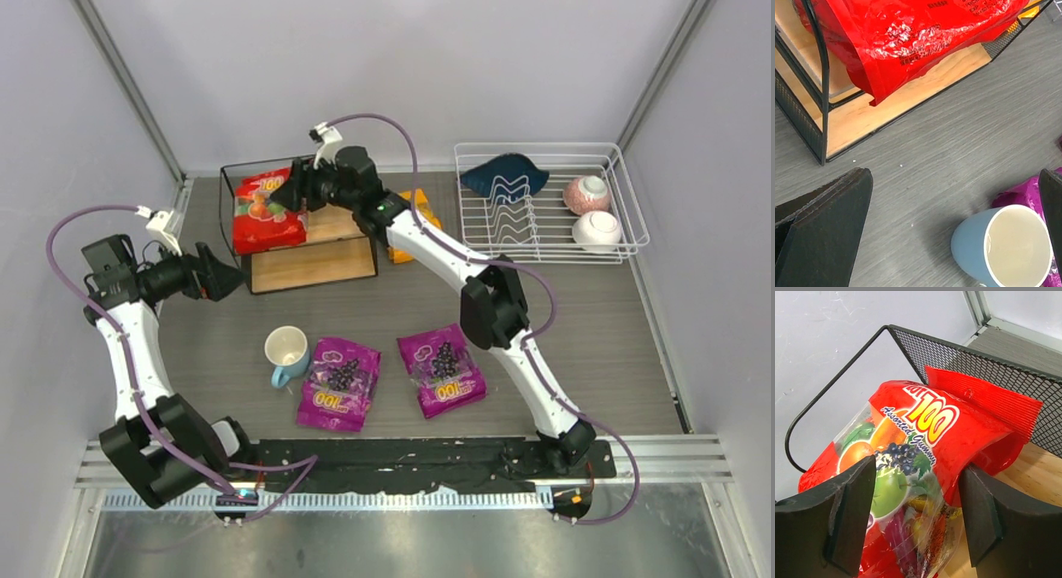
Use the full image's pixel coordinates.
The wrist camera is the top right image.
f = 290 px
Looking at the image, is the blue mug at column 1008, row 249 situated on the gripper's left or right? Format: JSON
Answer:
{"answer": "right"}
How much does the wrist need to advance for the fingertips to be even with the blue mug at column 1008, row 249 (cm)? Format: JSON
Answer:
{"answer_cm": 3.5}
